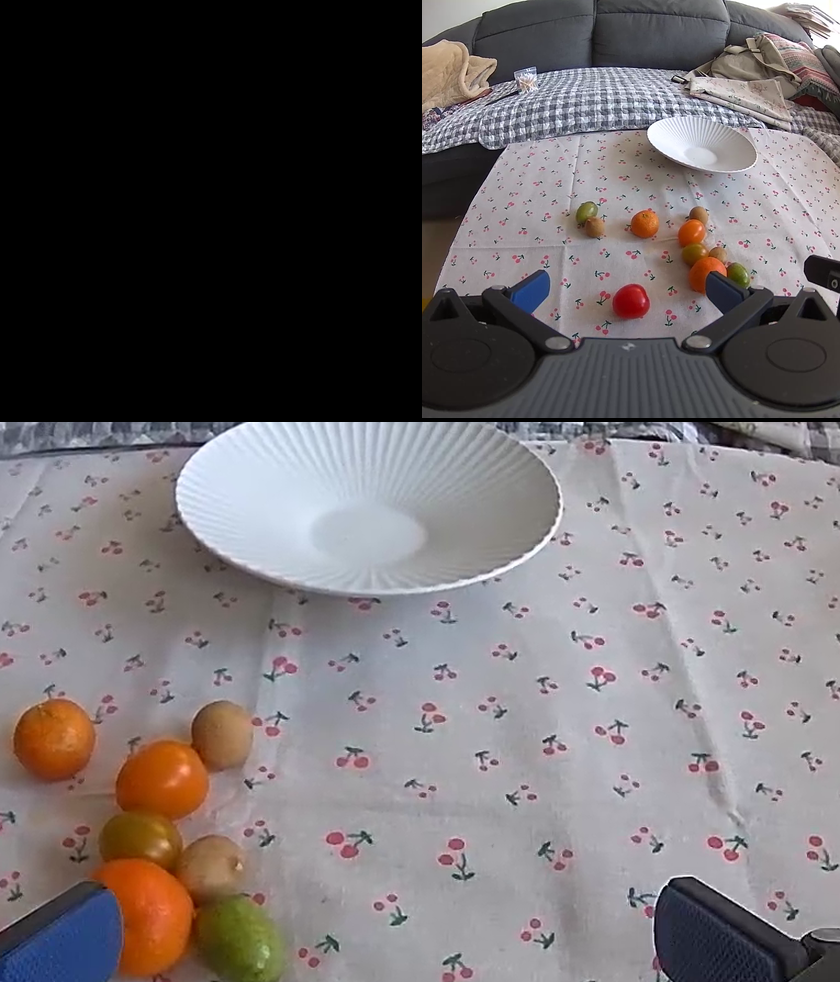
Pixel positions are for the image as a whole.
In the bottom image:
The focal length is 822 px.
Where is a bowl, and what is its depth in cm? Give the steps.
Location: (368, 497)
Opposite edges: (175, 499), (562, 499)
Apparent size = 562 - 175 = 387 px
Physical size: about 21.4 cm
Distance from the camera = focal length * physical size / apparent size = 822 * 21.4 / 387 = 45.5 cm
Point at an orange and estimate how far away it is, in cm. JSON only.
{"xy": [147, 914], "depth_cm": 26.0}
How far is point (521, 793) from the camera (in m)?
0.34
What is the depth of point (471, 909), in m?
0.30
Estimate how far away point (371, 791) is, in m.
0.34
